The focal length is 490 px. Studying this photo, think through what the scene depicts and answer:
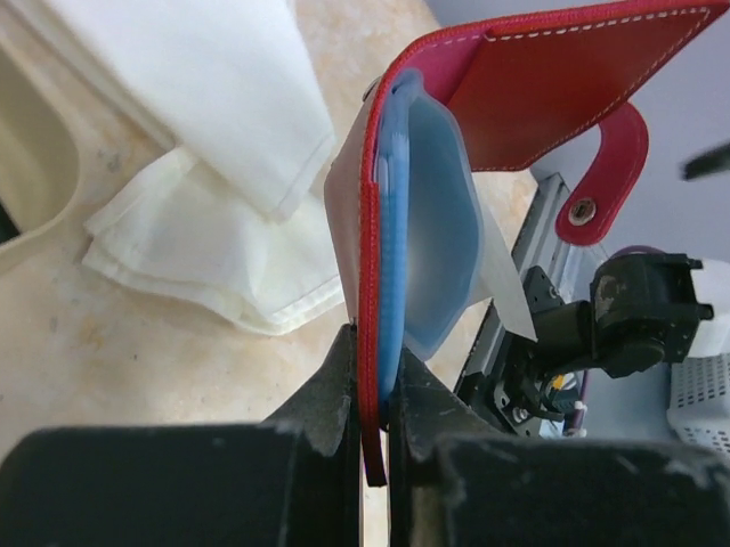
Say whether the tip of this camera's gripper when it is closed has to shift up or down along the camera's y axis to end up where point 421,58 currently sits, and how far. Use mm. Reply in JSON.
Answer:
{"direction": "up", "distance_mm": 60}

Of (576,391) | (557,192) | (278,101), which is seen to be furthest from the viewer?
(557,192)

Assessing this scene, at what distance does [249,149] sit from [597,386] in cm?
48.9

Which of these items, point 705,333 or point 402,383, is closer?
point 402,383

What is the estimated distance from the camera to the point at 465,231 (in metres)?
0.110

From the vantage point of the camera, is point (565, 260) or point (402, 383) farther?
point (565, 260)

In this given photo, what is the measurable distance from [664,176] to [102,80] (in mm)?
645

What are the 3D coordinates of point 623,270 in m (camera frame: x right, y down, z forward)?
(0.211, -0.002, 0.395)

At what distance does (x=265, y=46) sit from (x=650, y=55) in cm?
25.7

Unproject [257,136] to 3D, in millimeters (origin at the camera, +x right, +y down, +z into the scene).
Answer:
(-61, -78, 280)

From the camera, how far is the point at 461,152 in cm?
10.3

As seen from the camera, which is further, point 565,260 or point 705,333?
point 565,260

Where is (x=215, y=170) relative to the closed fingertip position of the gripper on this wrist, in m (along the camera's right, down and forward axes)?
(-0.080, -0.072, 0.104)

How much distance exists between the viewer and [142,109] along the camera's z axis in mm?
264

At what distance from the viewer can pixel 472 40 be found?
94 millimetres

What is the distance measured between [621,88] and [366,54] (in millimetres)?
358

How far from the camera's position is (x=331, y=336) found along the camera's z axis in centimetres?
31.6

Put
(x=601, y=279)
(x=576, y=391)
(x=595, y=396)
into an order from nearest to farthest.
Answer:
(x=601, y=279) → (x=576, y=391) → (x=595, y=396)

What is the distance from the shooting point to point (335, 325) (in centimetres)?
32.1

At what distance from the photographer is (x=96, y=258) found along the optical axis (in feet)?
0.751

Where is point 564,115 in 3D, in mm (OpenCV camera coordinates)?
(55, -43, 134)

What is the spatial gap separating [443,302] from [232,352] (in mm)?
177

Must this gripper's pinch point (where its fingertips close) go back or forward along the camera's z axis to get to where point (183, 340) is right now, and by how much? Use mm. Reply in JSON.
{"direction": "forward", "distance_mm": 99}

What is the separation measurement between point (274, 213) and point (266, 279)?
3.7 centimetres

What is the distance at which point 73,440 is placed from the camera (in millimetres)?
33

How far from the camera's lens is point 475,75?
105 mm

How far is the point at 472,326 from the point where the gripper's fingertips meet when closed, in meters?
0.297
